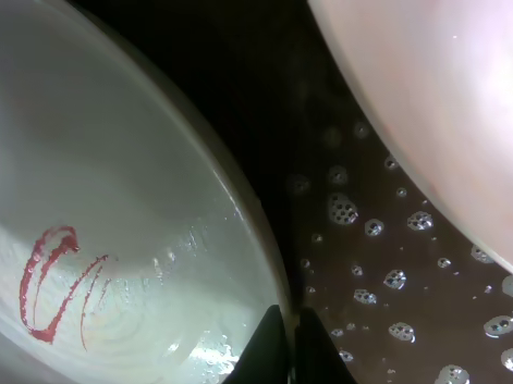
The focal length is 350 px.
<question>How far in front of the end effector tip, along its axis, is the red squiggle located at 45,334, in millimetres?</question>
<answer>Still 30 millimetres.</answer>
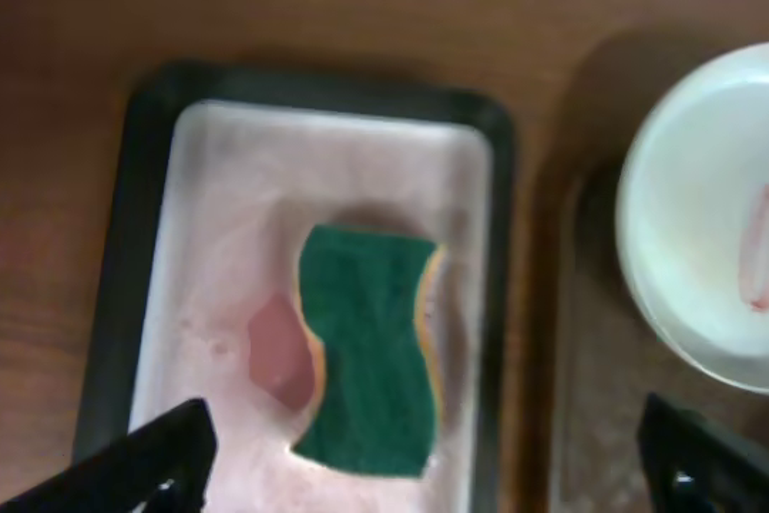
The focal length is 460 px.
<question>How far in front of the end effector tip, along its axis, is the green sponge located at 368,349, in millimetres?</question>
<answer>Still 108 millimetres.</answer>
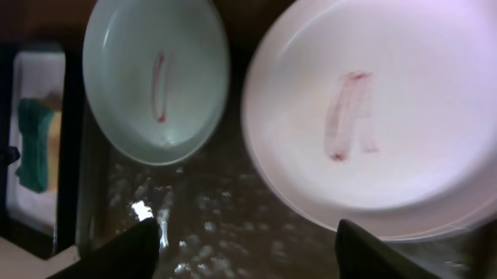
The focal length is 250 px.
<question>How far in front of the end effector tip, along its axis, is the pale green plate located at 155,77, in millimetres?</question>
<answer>Still 199 millimetres.</answer>
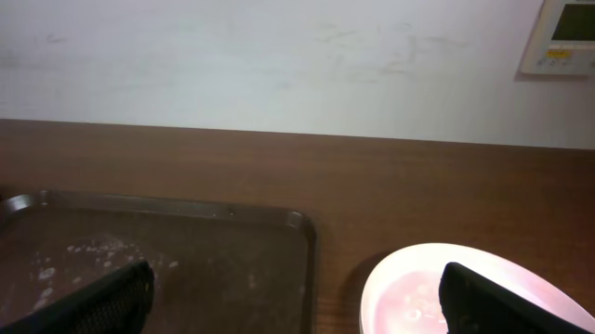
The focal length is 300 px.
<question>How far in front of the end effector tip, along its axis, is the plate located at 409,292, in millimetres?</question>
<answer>Still 134 millimetres.</answer>
